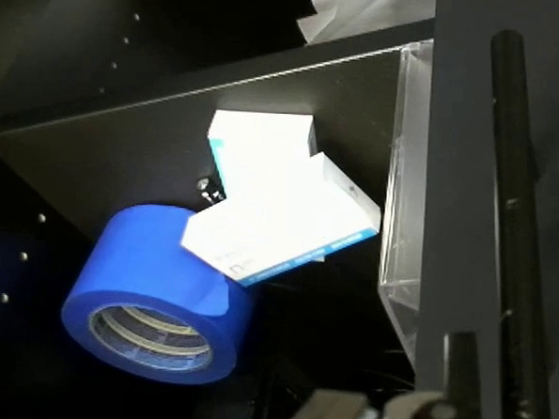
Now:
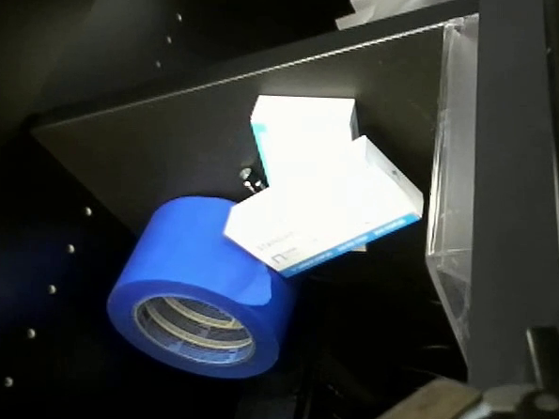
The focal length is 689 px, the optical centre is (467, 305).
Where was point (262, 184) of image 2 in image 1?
[220, 195]
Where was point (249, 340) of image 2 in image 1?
[207, 347]
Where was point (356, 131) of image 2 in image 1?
[314, 147]
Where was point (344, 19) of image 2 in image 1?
[306, 20]
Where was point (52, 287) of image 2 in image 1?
[4, 296]
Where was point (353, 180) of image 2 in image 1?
[311, 196]
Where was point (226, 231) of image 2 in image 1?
[183, 242]
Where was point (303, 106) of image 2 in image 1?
[261, 122]
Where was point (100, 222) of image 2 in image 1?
[55, 228]
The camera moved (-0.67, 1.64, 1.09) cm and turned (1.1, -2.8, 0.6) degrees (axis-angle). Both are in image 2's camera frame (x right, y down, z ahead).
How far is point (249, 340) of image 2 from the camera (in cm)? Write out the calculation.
Match in image 1: (207, 347)
Lens distortion: small
Corrected for the turn = (207, 347) rotated by (-1.1, 2.8, -0.6) degrees = (245, 362)
Disparity in y = 362 - 340 = 22 px
Pixels from centre = 362 - 305 = 57 px
Depth = (focal length * move down - pixels from centre * move ahead) / disparity = (689 * 1.64 - 57 * 1.09) / 22 = (1129.96 - 62.13) / 22 = 1067.83 / 22 = 48.5 cm
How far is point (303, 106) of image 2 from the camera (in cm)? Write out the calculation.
Match in image 1: (261, 122)
Lens distortion: small
Corrected for the turn = (261, 122) rotated by (-1.1, 2.8, -0.6) degrees = (296, 140)
Disparity in y = 140 - 106 = 34 px
Pixels from centre = 140 - 305 = -165 px
Depth = (focal length * move down - pixels from centre * move ahead) / disparity = (689 * 1.64 - (-165) * 1.09) / 34 = (1129.96 - (-179.85)) / 34 = 1309.81 / 34 = 38.5 cm
